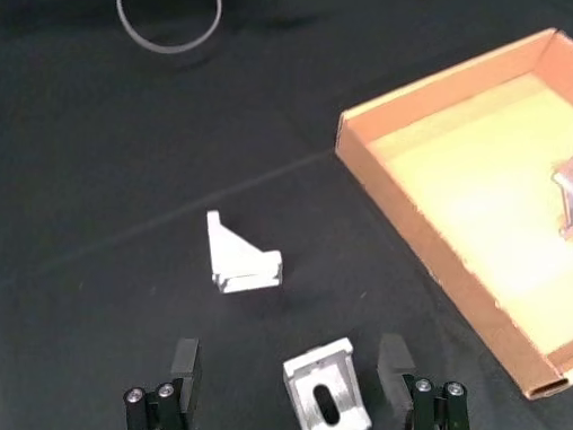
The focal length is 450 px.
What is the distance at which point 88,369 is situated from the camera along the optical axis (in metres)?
0.252

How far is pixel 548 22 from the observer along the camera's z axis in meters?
0.434

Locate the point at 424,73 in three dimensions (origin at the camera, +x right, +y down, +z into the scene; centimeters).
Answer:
(12.0, -12.3, 39.2)

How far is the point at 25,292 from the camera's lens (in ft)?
0.898

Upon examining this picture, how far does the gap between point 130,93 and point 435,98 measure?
9.83 inches

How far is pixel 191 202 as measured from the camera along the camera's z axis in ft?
1.027

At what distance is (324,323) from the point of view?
272 millimetres

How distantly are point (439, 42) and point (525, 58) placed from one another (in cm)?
7.6

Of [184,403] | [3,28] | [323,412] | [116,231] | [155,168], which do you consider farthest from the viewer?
[3,28]

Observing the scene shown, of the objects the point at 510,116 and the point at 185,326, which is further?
the point at 510,116

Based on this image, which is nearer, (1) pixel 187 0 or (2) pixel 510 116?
(2) pixel 510 116

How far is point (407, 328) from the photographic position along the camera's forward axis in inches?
10.72

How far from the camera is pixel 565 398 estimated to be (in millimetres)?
256

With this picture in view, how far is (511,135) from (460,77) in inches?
2.41

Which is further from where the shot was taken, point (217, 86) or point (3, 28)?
point (3, 28)

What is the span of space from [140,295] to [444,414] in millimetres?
198

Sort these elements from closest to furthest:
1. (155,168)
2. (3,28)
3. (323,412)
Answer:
(323,412) < (155,168) < (3,28)

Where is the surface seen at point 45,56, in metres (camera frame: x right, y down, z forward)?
(-0.221, -0.145, 0.388)

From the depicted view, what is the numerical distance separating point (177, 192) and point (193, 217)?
0.024m

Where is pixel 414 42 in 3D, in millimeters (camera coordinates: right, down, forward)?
(118, -160, 413)

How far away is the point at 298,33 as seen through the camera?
1.363 ft

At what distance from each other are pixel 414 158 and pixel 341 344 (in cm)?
17.1

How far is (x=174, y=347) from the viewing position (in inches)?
10.26
